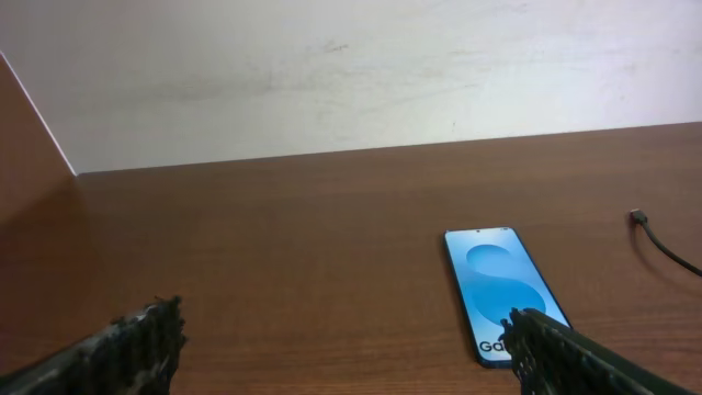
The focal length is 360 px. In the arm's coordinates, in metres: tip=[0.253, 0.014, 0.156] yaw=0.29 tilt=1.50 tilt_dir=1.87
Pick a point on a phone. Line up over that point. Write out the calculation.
Phone: pixel (500, 283)
Going straight down, the gripper lands: below the picture
Gap right in the picture ≈ 0.115 m
Gap up in the picture ≈ 0.171 m
Picture right, in the arm's axes = (cos(yaw), sin(yaw)) = (cos(0.29), sin(0.29)) = (0.958, 0.286)
Picture up, in the arm's axes = (-sin(yaw), cos(yaw)) = (-0.286, 0.958)
Move = gap right × picture right + gap up × picture up = 0.115 × (0.958, 0.286) + 0.171 × (-0.286, 0.958) = (0.061, 0.197) m
Target = tip + move = (0.253, 0.014) + (0.061, 0.197) = (0.314, 0.211) m
Length of the move = √(0.061² + 0.197²) = 0.206 m
Lined up already (within 0.02 m)? 0.206 ≥ 0.02, so no
